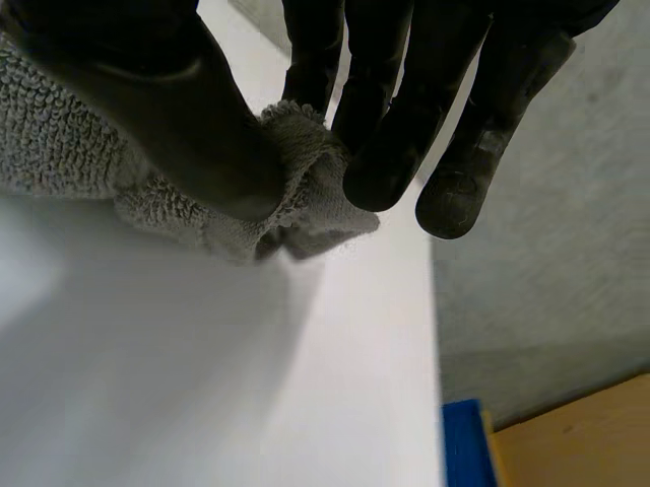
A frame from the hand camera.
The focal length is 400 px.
the spot at pixel <173, 347> distance from viewpoint: 17.9 centimetres
the spot at pixel <530, 449> depth from viewpoint: 84.9 centimetres
dist the spot at pixel <173, 347> to the spot at pixel <463, 255>: 60.9 centimetres
the spot at pixel <463, 255> distance from viewpoint: 69.9 centimetres
range to the spot at pixel <580, 468>: 76.0 centimetres
